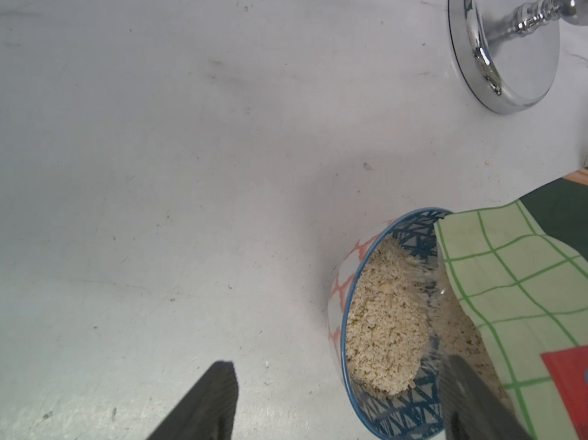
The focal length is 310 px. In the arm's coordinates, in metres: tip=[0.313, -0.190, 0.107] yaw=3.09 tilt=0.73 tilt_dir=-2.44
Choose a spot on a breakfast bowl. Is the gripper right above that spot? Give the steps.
Breakfast bowl: at (395, 426)
Where the gripper would land: (229, 292)
Gap right in the picture ~ 0.069 m
Gap up in the picture ~ -0.063 m
Picture right, in the arm's axes = (cos(yaw), sin(yaw)) = (cos(3.09), sin(3.09)) = (-0.999, 0.052)
Picture up, in the arm's axes = (-sin(yaw), cos(yaw)) = (-0.052, -0.999)
Move = gap right * picture right + gap up * picture up = 0.069 * (-0.999, 0.052) + (-0.063) * (-0.052, -0.999) = (-0.066, 0.067) m
Target = tip + move = (0.313, -0.190) + (-0.066, 0.067) = (0.247, -0.123) m
Distance to move = sqrt((-0.066)**2 + 0.067**2) = 0.094 m
Lined up (within 0.02 m)? 0.094 >= 0.02, so no
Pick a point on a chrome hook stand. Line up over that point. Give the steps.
Chrome hook stand: at (501, 21)
Where the gripper would land: (229, 292)
Gap right in the picture ~ 0.226 m
Gap up in the picture ~ 0.192 m
Picture right, in the arm's axes = (cos(yaw), sin(yaw)) = (cos(3.09), sin(3.09)) = (-0.999, 0.052)
Picture up, in the arm's axes = (-sin(yaw), cos(yaw)) = (-0.052, -0.999)
Move = gap right * picture right + gap up * picture up = 0.226 * (-0.999, 0.052) + 0.192 * (-0.052, -0.999) = (-0.236, -0.180) m
Target = tip + move = (0.313, -0.190) + (-0.236, -0.180) = (0.077, -0.370) m
Distance to move = sqrt((-0.236)**2 + (-0.180)**2) = 0.297 m
Lined up to begin with (within 0.02 m)? 0.297 >= 0.02, so no
